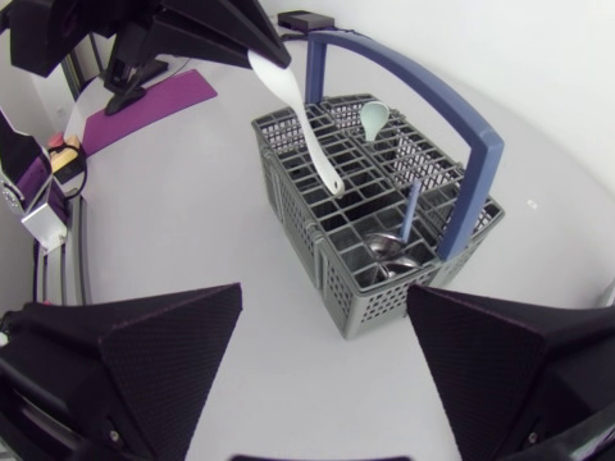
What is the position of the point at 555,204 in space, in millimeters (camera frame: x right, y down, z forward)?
(414, -38, 357)

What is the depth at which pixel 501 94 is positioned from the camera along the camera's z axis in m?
0.542

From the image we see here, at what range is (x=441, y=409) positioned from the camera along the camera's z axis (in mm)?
215

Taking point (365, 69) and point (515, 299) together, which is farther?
point (365, 69)

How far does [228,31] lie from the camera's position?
4.42 inches

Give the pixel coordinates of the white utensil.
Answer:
(303,122)

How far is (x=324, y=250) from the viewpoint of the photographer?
0.628 ft

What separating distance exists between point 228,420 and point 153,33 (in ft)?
0.968

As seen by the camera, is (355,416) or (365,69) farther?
(365,69)

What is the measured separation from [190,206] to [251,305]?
173 mm

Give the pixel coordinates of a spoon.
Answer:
(381,247)

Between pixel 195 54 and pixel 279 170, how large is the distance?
0.128 meters

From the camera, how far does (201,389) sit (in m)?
0.072

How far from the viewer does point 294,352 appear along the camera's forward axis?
0.261 meters

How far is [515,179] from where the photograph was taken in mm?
392

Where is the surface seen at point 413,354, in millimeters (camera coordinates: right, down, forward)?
(100, 122, 252)

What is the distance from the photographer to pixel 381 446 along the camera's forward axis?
0.659 ft

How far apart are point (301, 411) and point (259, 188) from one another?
282mm

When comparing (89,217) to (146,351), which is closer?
(146,351)
